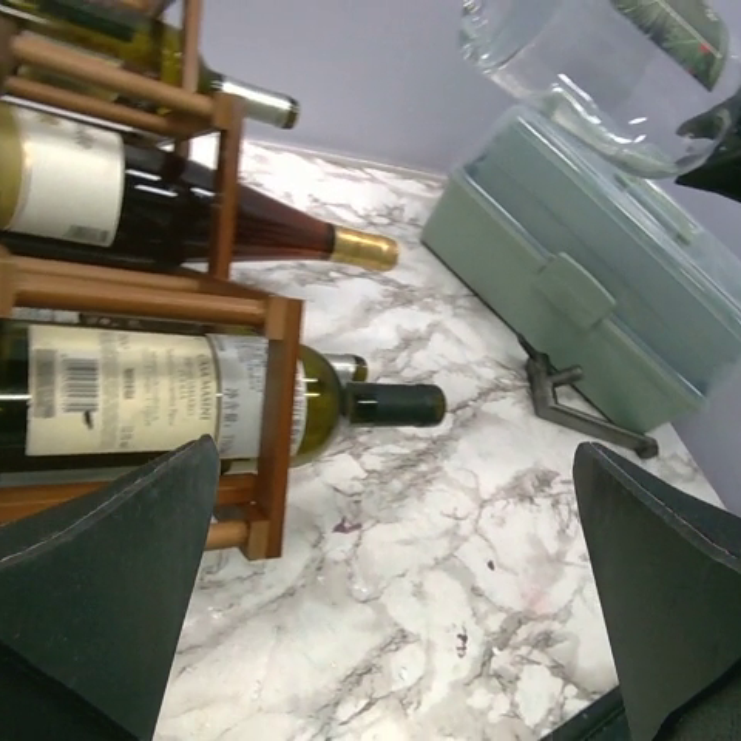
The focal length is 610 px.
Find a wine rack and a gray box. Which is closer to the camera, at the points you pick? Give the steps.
Wine rack: pixel (275, 402), depth ≈ 28.4 cm
Gray box: pixel (602, 295), depth ≈ 70.0 cm
Comparison: 28.4 < 70.0
Answer: wine rack
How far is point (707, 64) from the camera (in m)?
0.308
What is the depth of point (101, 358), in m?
0.265
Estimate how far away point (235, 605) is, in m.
0.419
